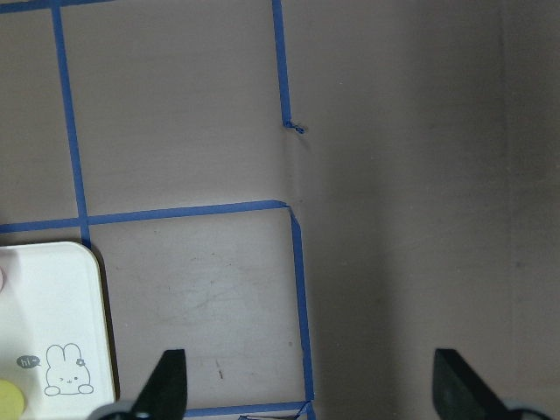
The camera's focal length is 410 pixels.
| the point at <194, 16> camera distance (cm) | 43.9 |
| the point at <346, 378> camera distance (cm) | 47.3 |
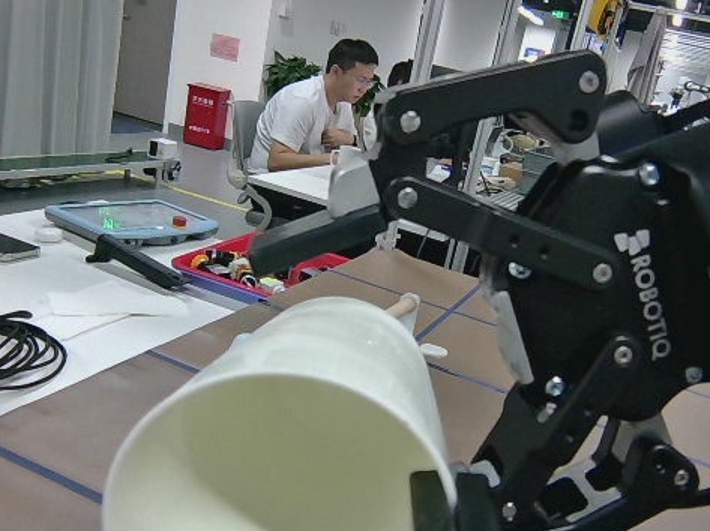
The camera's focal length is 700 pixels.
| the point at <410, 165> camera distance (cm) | 18.3 |
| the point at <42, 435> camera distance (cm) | 66.7 |
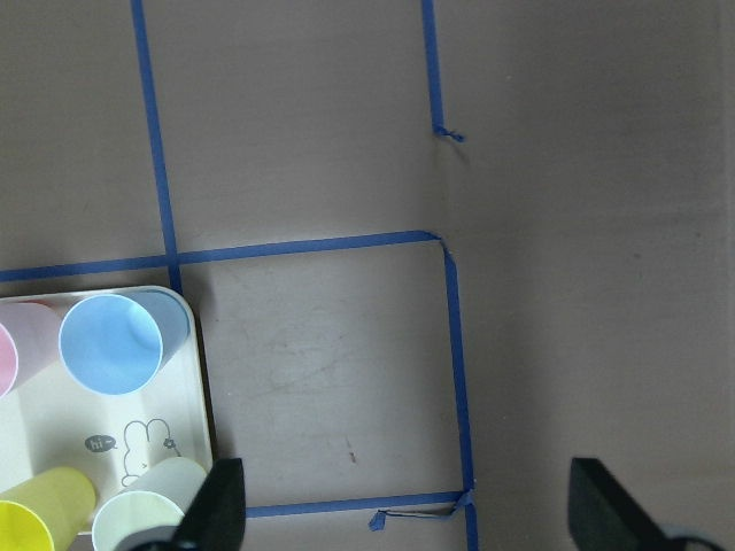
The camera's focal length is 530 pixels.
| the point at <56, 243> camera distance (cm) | 46.6 |
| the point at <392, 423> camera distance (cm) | 47.8 |
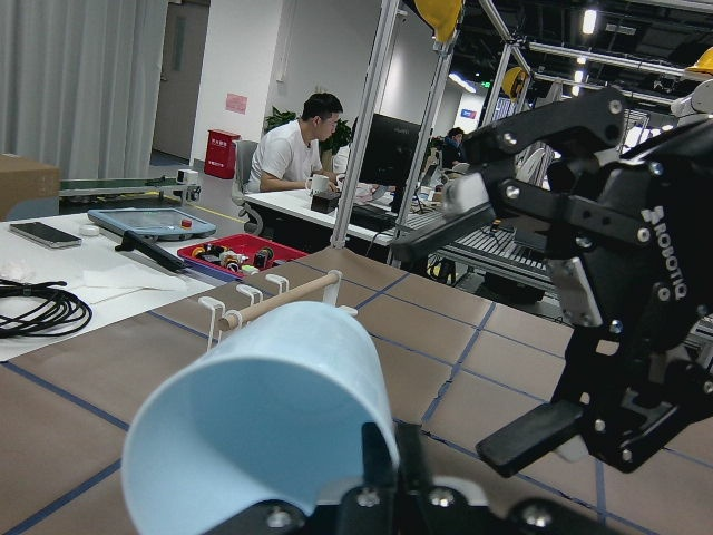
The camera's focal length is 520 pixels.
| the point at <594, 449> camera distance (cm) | 22.0 |
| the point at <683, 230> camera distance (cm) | 21.2 |
